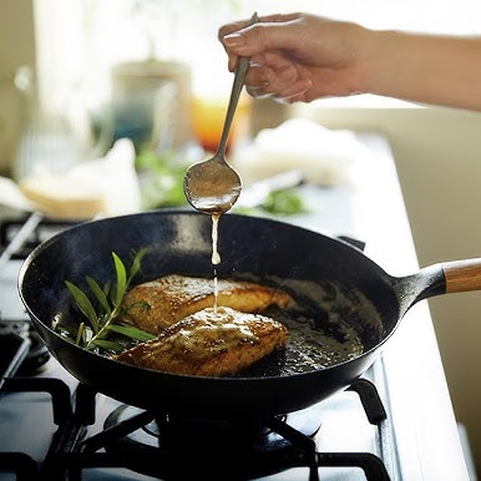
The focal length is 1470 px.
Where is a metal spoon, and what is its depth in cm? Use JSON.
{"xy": [216, 172], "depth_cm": 116.6}
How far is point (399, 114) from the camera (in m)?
1.703
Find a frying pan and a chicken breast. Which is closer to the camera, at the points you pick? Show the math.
Frying pan: pixel (239, 262), depth ≈ 120.7 cm
Chicken breast: pixel (209, 344), depth ≈ 103.3 cm
Depths: 103.3 < 120.7
Closer: chicken breast
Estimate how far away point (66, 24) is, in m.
1.647
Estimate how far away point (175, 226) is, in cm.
120.3
